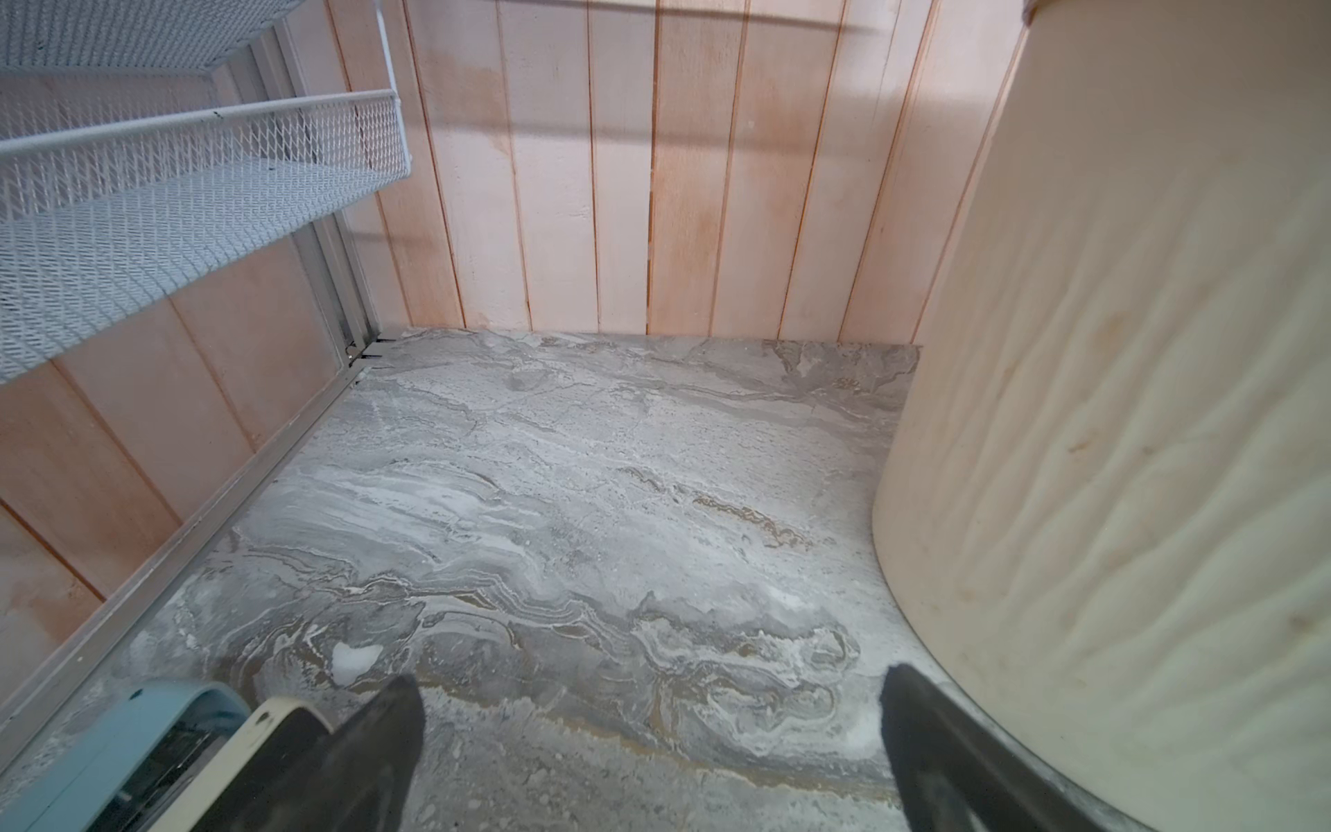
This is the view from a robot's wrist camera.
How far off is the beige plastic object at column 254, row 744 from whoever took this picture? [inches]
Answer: 5.7 in
